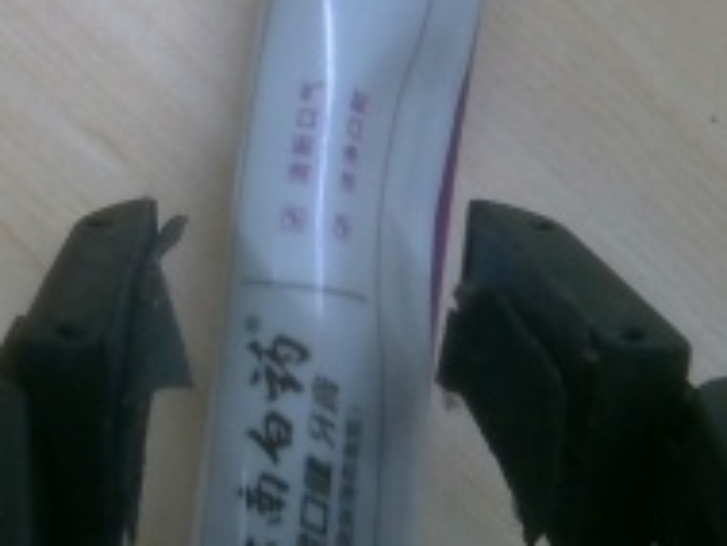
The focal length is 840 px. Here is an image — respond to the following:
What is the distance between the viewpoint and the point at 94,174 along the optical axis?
126mm

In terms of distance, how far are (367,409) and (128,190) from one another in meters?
0.052

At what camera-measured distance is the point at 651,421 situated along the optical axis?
0.251 feet

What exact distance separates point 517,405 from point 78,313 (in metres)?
0.044

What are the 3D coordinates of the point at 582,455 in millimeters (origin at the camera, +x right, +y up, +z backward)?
(18, -16, -77)

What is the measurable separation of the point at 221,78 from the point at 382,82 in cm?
3.3

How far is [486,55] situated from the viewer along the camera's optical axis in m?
0.143

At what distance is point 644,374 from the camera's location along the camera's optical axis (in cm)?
7.5

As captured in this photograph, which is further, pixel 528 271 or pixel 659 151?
pixel 659 151

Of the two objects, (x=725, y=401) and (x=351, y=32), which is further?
(x=351, y=32)

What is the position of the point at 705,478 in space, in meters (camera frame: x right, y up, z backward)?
(0.026, -0.016, -0.071)

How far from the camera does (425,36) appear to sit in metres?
0.112

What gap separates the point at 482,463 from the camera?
0.139 meters

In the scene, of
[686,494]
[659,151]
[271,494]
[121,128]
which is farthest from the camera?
[659,151]

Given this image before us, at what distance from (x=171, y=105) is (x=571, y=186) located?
68 millimetres

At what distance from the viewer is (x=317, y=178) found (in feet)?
0.351

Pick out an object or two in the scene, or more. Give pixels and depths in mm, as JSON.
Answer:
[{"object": "toothpaste tube", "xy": [355, 190], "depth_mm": 109}]

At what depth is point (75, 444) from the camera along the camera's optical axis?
7.1 cm
